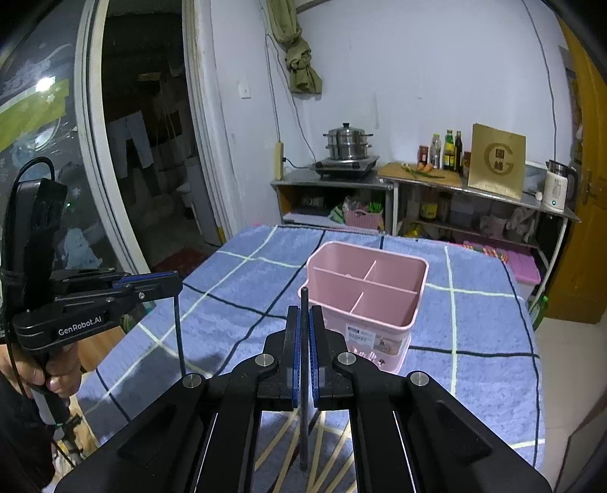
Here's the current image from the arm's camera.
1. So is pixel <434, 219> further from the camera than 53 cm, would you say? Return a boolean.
True
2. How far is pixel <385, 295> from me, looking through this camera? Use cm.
27 cm.
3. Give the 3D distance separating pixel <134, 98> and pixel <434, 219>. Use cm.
331 cm.
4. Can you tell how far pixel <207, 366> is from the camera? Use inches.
13 in.
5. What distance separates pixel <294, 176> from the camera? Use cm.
141 cm.
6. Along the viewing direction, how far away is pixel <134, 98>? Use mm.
1749 mm.
